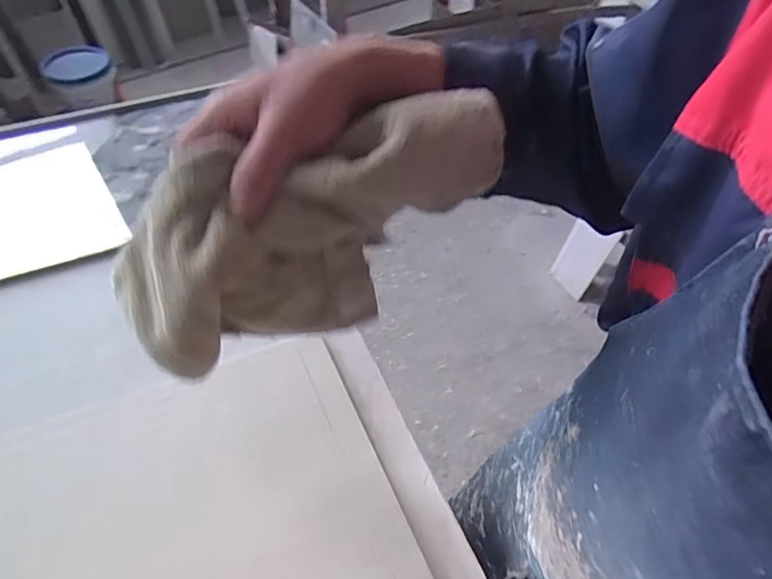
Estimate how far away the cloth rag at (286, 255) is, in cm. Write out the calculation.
Edges: (114, 288), (503, 150)
Actual size ≈ 29.2 cm
Apparent size = √((503 − 114)² + (288 − 150)²) = 413 px
Focal length ≈ 500 px
Distance from the camera = focal length × actual size ÷ apparent size = 500 × 29.2 ÷ 413 = 35.4 cm
